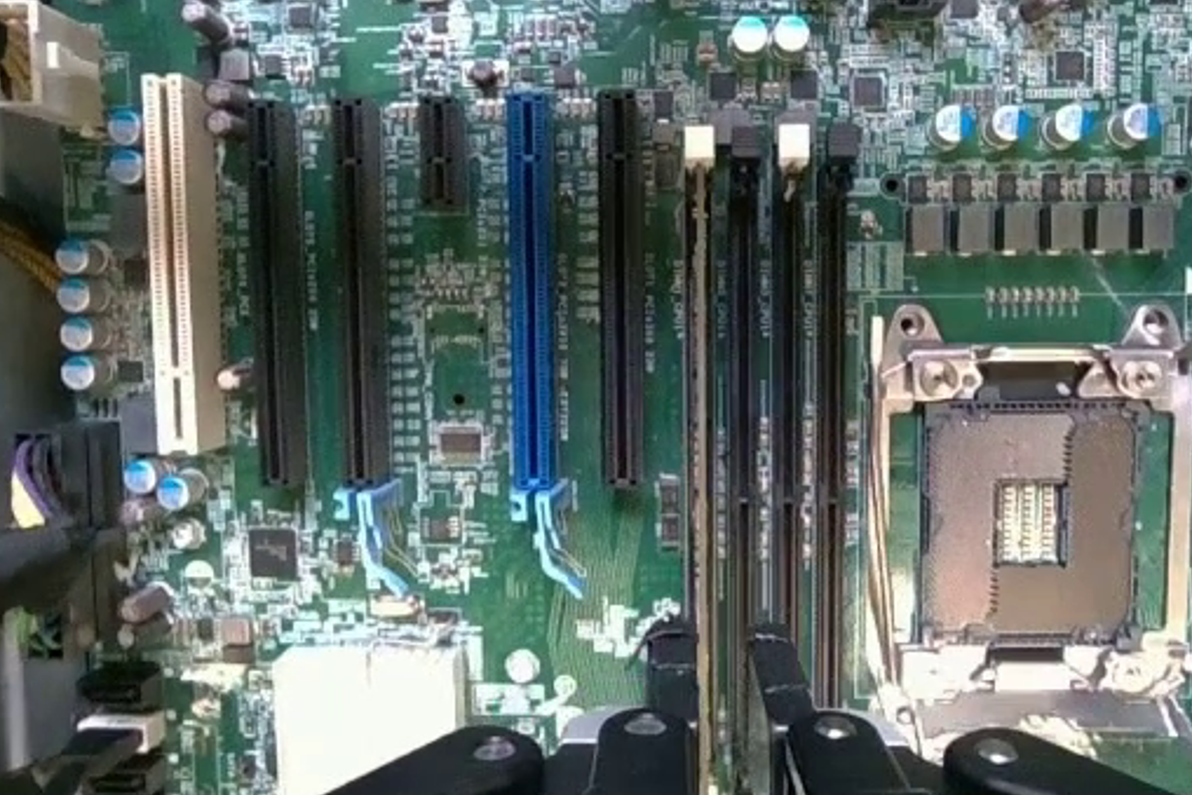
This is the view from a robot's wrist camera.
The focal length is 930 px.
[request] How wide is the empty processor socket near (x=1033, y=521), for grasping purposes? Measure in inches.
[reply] That'd be about 1.9 inches.
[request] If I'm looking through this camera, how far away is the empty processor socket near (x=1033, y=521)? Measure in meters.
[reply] Roughly 0.217 meters from the viewpoint.
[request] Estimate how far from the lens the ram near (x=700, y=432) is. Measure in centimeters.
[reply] The ram near (x=700, y=432) sits about 21.8 centimeters away.
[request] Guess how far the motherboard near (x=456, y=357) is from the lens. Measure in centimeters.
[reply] Looks like 22.1 centimeters.
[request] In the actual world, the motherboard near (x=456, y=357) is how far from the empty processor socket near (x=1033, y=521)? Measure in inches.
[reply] About 5.6 inches apart.
